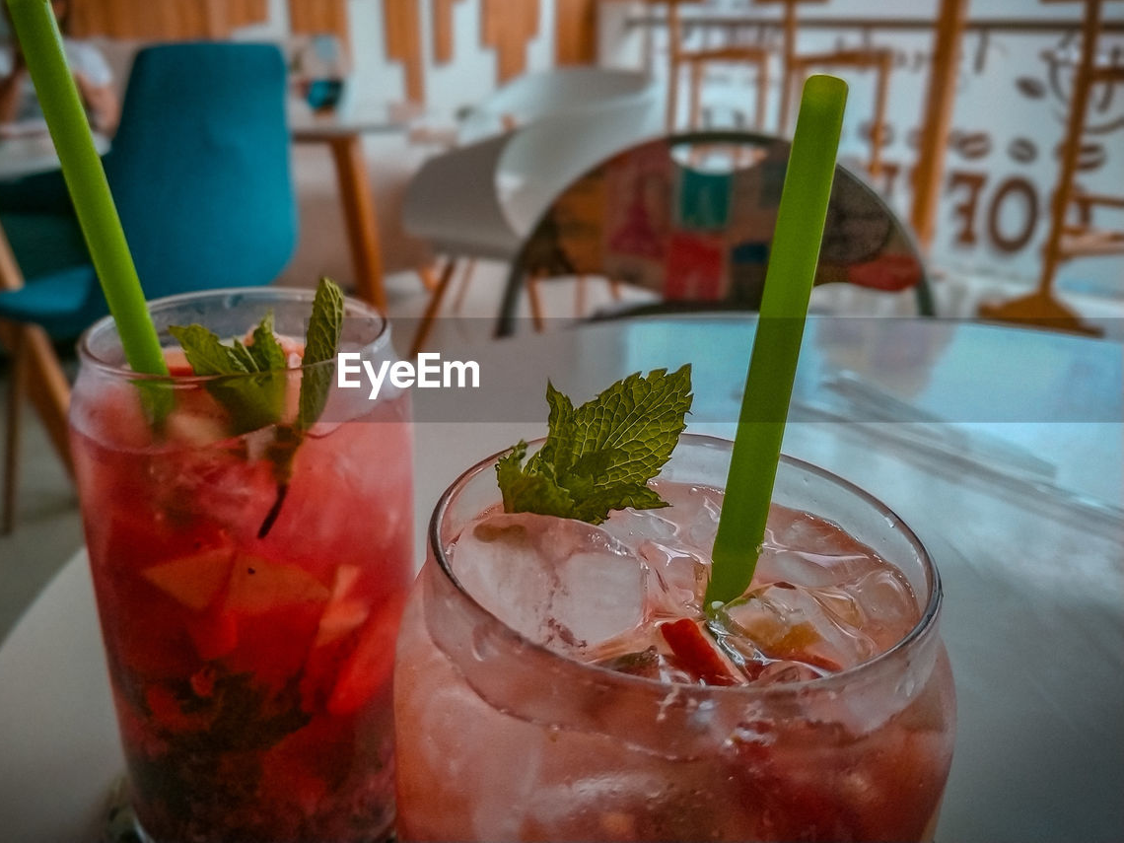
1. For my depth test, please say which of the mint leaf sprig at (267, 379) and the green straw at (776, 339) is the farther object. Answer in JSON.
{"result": "mint leaf sprig"}
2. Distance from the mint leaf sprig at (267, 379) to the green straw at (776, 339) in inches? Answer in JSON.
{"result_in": 3.6}
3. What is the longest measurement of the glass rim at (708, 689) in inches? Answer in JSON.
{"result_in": 2.9}
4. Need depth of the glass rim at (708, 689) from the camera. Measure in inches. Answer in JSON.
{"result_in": 7.5}
